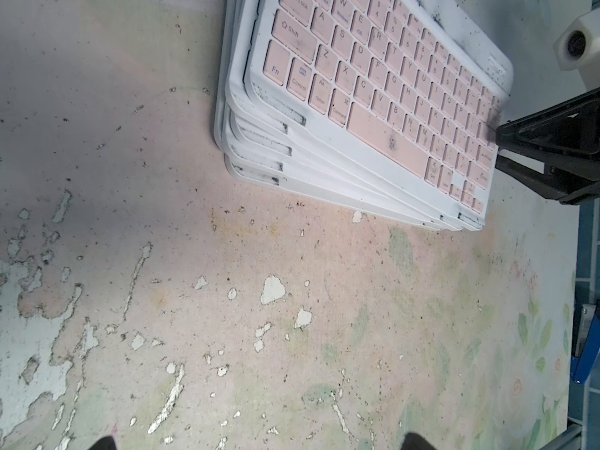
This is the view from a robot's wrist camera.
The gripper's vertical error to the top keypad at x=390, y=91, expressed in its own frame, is 3.5 in up.
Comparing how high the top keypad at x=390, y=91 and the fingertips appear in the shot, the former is higher.
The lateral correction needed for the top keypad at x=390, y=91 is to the right.
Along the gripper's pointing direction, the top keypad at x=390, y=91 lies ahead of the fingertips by 6.9 in.
